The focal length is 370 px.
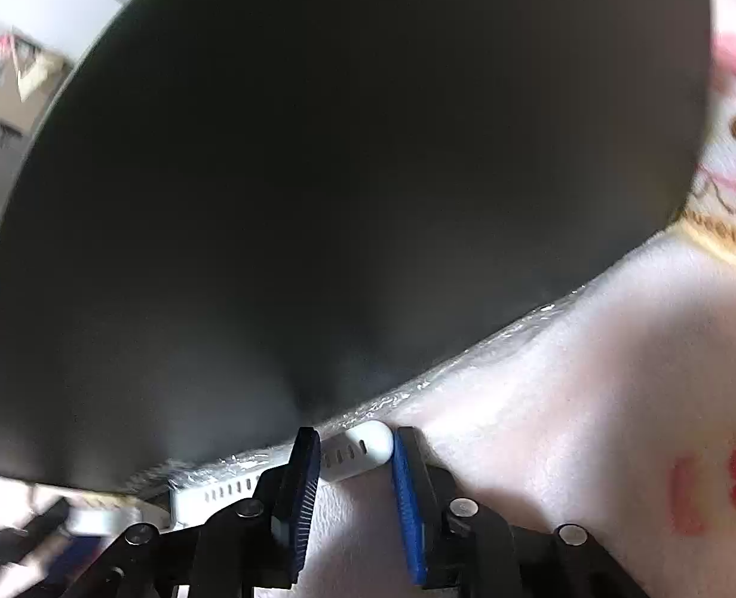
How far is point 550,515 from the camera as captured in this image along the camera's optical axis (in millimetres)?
83

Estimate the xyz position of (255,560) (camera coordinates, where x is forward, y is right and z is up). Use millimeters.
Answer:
(63, -24, -56)

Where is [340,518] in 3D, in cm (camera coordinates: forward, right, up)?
(10.4, -0.9, -7.0)

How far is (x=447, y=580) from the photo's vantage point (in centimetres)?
6.3

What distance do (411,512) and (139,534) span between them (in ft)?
0.230

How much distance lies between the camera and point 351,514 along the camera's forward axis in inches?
4.08

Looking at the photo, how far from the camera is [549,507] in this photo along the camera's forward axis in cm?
8.5

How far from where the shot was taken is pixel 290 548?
0.067 meters

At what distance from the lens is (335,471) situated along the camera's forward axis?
11.9cm

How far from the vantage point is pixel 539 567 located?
6.1 cm

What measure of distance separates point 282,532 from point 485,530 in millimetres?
46

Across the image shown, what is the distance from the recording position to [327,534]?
0.331ft

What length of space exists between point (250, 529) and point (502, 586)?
56mm

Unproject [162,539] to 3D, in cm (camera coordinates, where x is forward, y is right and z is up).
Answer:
(6.5, -5.0, -5.7)

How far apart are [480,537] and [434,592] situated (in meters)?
0.033

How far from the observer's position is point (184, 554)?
6.4 centimetres
